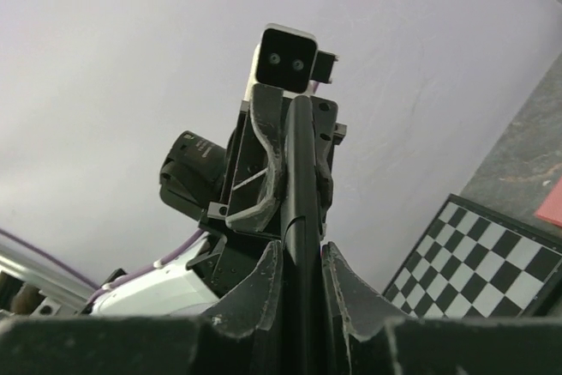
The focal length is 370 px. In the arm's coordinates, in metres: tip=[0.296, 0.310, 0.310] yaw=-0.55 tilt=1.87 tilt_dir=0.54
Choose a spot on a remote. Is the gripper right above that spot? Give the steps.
Remote: pixel (300, 189)
Where the gripper would land: below the image
Gap right in the image ≈ 0.017 m
Gap up in the image ≈ 0.010 m
Image right, in the arm's axes = (cos(yaw), sin(yaw)) = (cos(-0.55), sin(-0.55)) = (0.853, -0.523)
Image up, in the arm's axes = (-sin(yaw), cos(yaw)) = (0.523, 0.853)
Move = gap right · image right + gap up · image up = 0.017 · (0.853, -0.523) + 0.010 · (0.523, 0.853) = (0.020, 0.000) m
New position = tip + move = (0.296, 0.310) + (0.020, 0.000) = (0.316, 0.310) m
Length of the move = √(0.020² + 0.000²) = 0.02000 m
Lined up (within 0.02 m)? 0.02000 ≥ 0.02, so no
